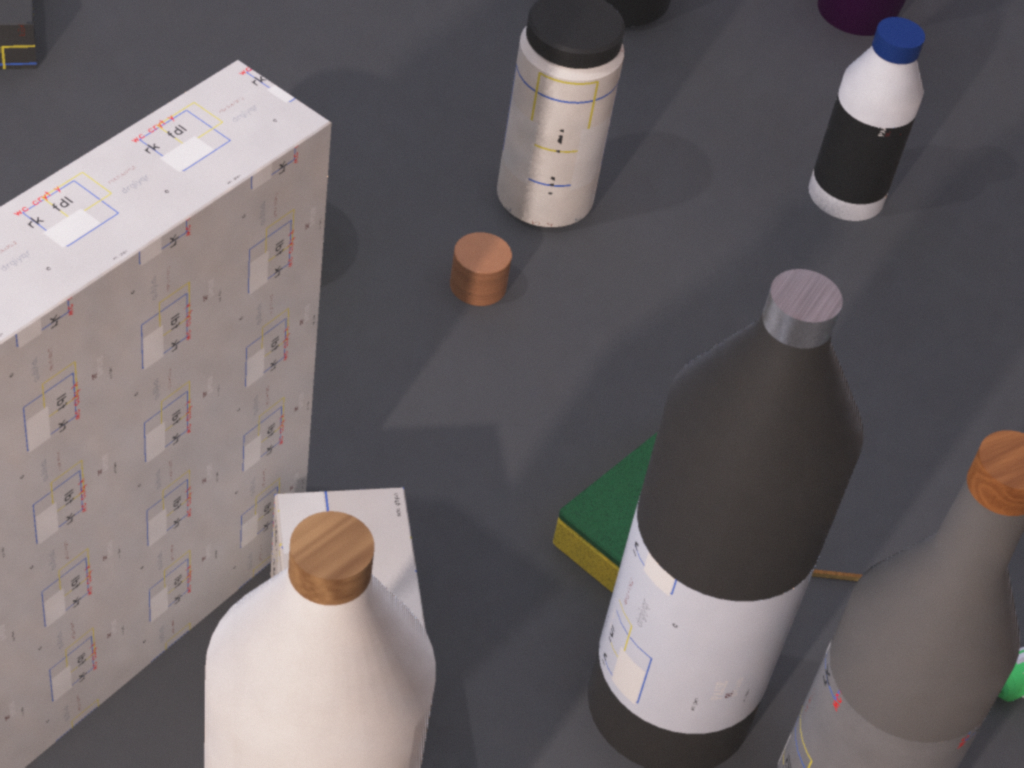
Prompt: The jar at (x=560, y=110) — depth? In cm, please.
Response: 118.5 centimetres

Prompt: does the camera sit more than 70 centimetres from the cylinder at (x=480, y=269)
Response: yes

Prompt: How far off is the surface at (x=594, y=89) from whoever took this picture? In cm, please.
Response: 117.6 centimetres

Prompt: From the camera's viewpoint, is the bottle at (x=727, y=532) closer in than the surface at (x=472, y=252)?
Response: yes

